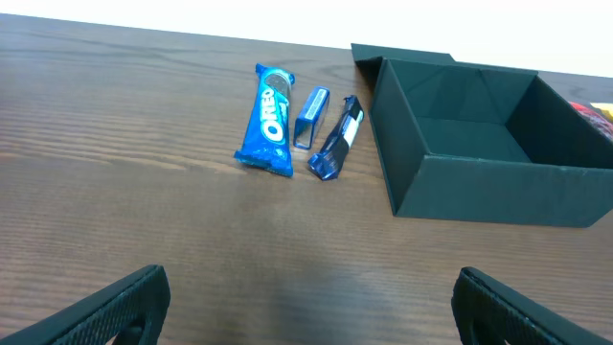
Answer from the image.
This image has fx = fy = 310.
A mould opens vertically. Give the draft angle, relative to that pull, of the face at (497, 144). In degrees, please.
90

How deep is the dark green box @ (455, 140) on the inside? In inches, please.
3.2

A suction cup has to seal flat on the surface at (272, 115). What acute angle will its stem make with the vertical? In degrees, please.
9

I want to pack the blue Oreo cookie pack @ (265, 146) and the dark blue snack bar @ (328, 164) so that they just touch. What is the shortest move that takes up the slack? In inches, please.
0.7

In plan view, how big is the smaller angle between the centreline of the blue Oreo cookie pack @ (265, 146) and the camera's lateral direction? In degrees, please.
89

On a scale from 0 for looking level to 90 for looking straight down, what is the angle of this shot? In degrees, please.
44

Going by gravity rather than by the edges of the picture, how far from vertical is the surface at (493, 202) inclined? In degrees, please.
3

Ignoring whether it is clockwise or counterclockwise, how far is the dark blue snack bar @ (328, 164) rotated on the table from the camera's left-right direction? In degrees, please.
67

